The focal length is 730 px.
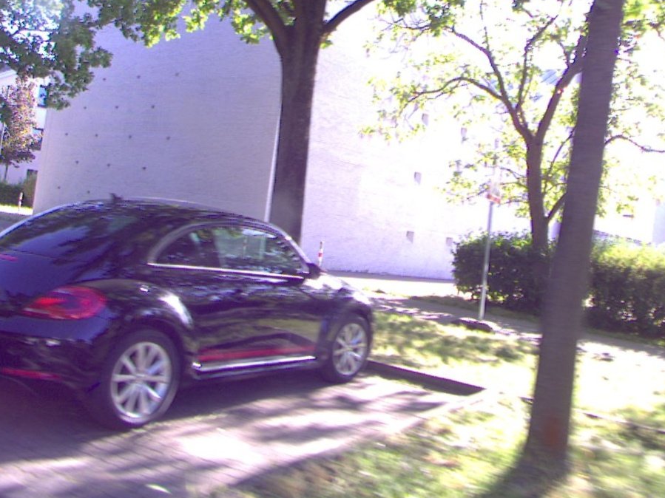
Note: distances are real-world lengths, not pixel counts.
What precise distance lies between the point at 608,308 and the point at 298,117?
30.0 feet

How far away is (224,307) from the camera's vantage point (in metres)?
5.45

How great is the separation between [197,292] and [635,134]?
1535 cm

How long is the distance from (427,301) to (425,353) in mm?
8147

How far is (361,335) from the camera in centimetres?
712

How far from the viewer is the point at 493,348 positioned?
33.6 ft

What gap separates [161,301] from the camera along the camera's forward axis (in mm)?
4920

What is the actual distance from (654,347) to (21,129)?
41.4 meters

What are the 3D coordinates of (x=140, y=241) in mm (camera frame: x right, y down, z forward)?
(-1279, -52, 4939)

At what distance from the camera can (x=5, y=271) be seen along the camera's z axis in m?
4.73

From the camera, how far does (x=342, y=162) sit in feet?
81.1

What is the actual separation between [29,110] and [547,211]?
38118mm

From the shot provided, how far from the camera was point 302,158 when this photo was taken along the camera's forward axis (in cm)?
1098

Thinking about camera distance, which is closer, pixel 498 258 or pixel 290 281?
pixel 290 281

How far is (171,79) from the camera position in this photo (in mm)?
26801

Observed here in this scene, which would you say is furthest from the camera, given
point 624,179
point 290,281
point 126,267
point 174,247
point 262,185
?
point 262,185

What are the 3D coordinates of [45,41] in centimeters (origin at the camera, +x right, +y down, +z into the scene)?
(-684, -479, 1762)

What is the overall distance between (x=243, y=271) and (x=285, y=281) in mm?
624

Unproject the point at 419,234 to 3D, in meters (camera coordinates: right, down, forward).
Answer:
(3.44, -0.54, 28.27)

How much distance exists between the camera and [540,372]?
8609 mm

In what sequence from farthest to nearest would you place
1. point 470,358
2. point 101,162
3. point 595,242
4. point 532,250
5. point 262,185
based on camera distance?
point 101,162
point 262,185
point 532,250
point 470,358
point 595,242

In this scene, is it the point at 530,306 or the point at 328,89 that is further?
the point at 328,89
